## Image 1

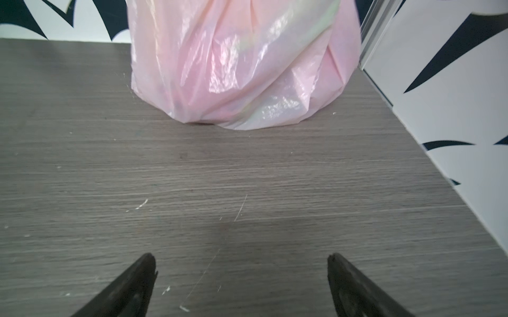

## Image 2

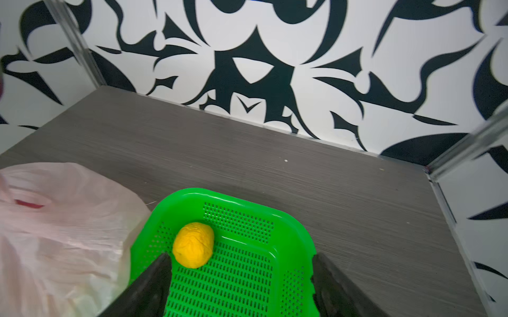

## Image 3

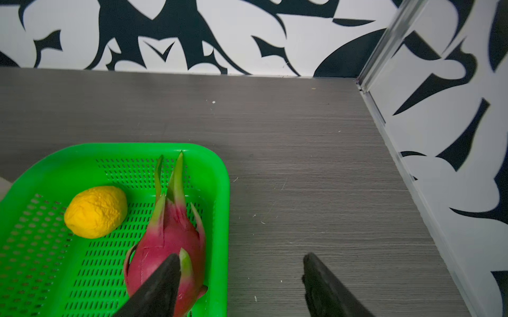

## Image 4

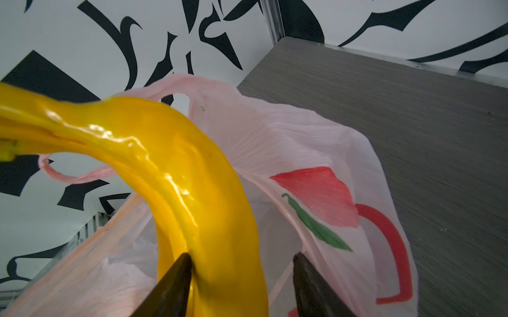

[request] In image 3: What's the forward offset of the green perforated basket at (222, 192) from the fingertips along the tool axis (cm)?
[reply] ~12.1 centimeters
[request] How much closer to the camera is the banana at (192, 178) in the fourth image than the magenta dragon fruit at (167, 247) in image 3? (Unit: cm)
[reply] 11.8 centimeters
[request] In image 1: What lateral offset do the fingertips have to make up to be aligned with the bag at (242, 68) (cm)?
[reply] right: 0.2 centimeters
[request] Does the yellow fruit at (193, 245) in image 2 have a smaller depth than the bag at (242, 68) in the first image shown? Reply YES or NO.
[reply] NO
